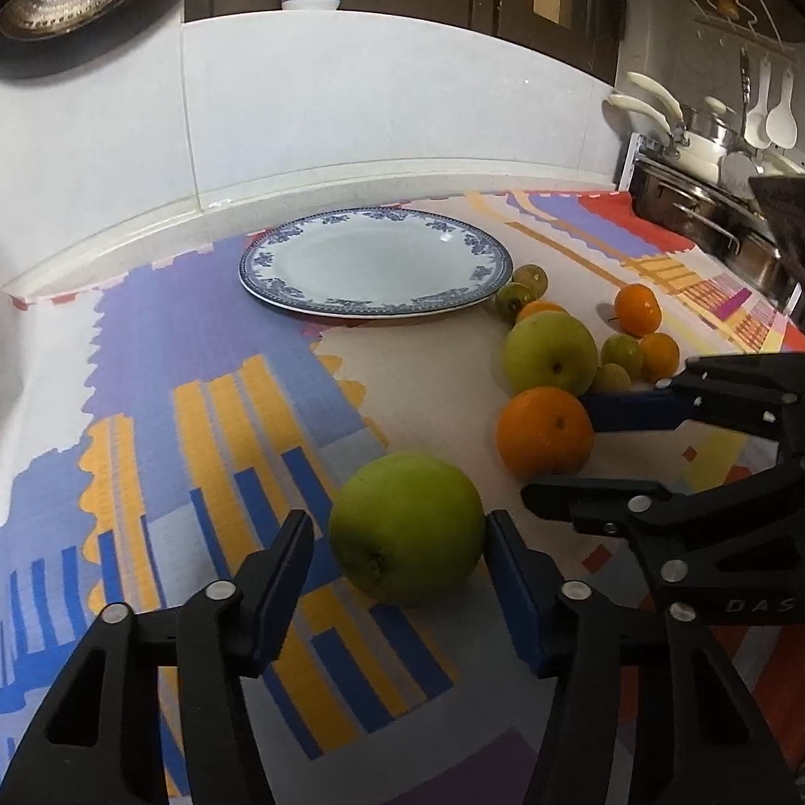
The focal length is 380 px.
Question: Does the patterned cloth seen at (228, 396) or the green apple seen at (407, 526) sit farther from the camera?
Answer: patterned cloth

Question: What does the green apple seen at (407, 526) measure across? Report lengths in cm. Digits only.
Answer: 4.6

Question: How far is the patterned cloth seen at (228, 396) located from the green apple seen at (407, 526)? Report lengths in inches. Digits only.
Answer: 5.3

